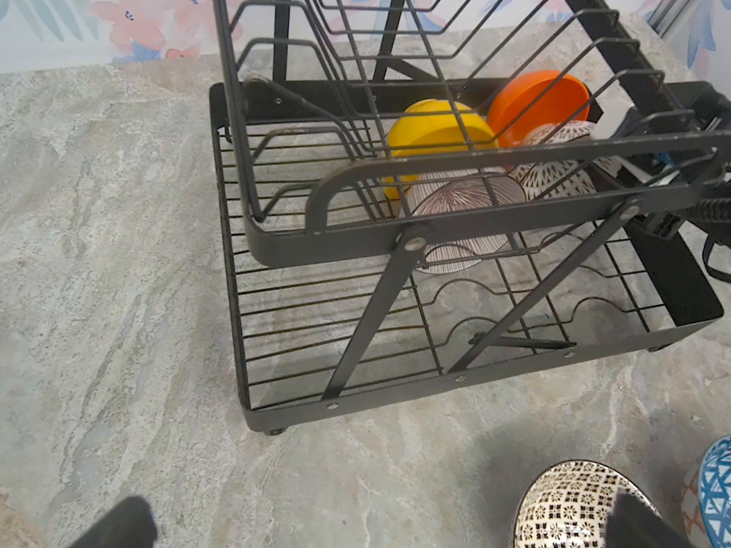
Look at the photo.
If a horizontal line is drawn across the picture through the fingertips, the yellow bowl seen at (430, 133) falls above it.
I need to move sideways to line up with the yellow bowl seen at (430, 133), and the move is 4.6 cm to the right.
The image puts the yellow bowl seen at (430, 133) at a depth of 38.8 cm.
